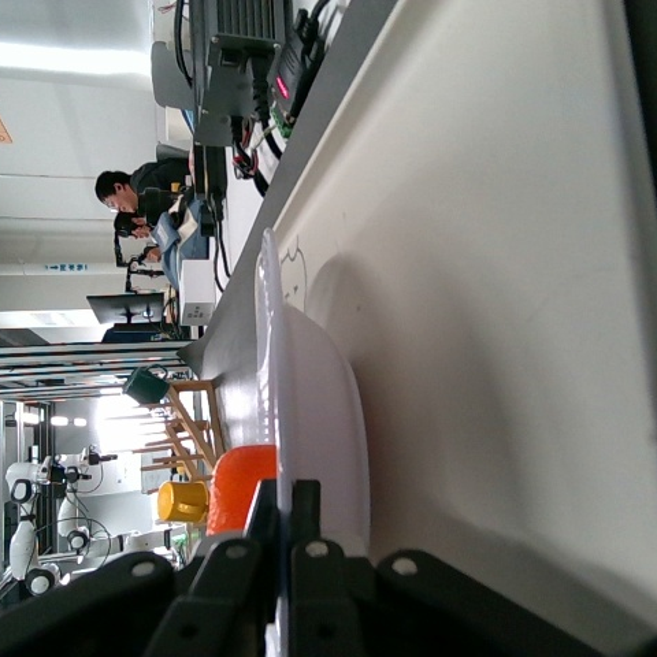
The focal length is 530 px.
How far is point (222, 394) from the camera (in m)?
0.908
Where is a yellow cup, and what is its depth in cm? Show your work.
Position in the image: (181, 503)
Endpoints: (181, 520), (183, 482)
Size in the image = √((183 - 181)² + (520 - 482)²) = 38 px
True size ≈ 6.3 cm
Distance from the camera = focal length × true size / size in the image = 530 × 6.3 / 38 = 87.9 cm
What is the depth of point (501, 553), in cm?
13.9
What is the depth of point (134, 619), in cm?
10.5
